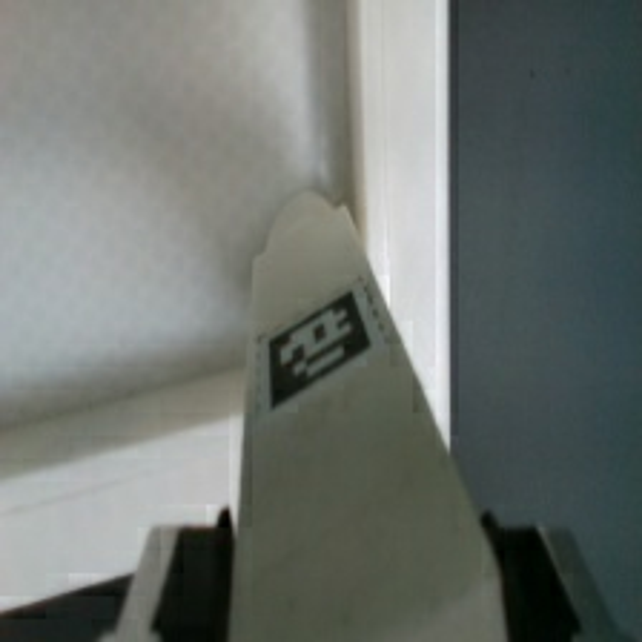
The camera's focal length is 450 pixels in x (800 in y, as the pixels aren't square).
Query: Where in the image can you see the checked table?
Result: Not in the image
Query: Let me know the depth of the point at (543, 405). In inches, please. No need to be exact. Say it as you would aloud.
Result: Eight inches
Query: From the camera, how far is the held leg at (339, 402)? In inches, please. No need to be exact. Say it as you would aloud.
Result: Three inches
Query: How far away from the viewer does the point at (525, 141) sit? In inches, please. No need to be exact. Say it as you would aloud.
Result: Seven inches
